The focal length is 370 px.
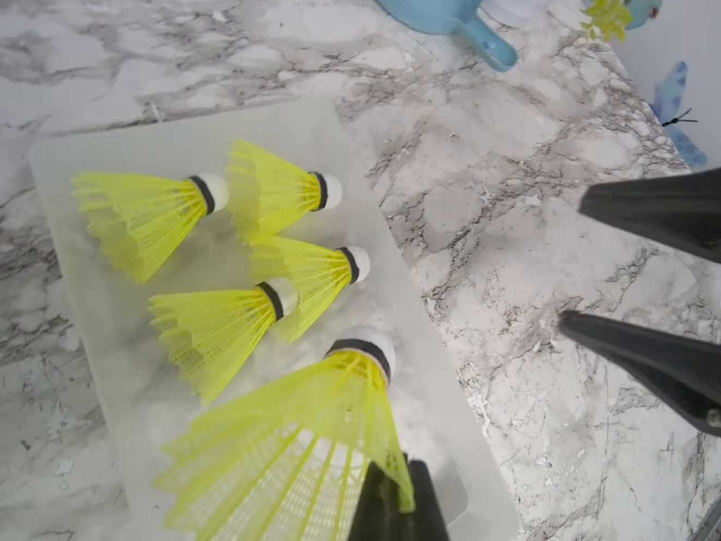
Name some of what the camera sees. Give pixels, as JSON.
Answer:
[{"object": "box", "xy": [371, 217]}]

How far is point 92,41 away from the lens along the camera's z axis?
0.949 ft

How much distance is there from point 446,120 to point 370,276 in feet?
0.595

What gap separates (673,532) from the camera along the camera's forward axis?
0.294 metres

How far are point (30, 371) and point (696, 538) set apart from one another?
50.5cm

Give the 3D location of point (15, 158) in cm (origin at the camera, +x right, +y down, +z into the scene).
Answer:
(-21.7, -6.6, 25.1)

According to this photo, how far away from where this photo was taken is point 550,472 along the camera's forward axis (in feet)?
0.923

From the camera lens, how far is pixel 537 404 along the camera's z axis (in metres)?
0.296

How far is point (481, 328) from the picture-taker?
11.92 inches

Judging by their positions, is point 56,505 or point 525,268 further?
point 525,268

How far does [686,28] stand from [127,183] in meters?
0.678

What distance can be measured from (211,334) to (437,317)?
0.552 feet

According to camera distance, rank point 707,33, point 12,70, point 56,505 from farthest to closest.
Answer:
point 707,33, point 12,70, point 56,505

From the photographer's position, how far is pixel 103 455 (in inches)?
8.51

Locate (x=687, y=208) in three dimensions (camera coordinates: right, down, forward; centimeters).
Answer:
(11.3, -2.0, 11.8)

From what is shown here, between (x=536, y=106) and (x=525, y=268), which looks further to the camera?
(x=536, y=106)

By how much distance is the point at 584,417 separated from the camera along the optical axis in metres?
0.303

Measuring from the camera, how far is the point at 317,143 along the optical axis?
1.019ft
